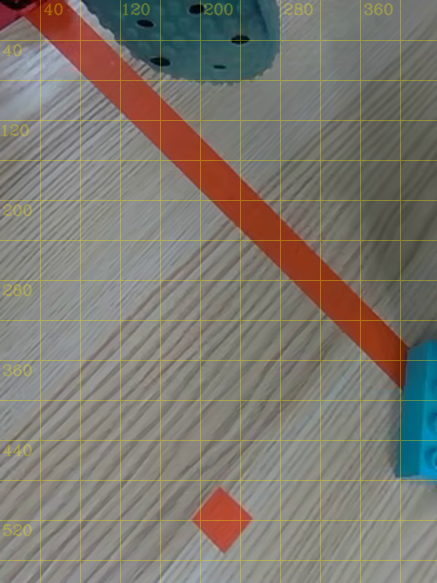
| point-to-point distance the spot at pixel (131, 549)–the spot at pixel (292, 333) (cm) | 12.1 |
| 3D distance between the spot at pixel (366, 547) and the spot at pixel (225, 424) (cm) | 8.9 |
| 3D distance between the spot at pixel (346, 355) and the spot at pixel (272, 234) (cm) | 6.8 |
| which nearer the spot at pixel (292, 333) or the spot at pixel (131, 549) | spot at pixel (131, 549) |
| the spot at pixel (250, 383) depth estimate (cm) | 29.1 |
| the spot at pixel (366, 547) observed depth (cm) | 28.5 |
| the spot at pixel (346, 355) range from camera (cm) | 31.0 |
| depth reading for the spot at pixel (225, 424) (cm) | 28.2 |
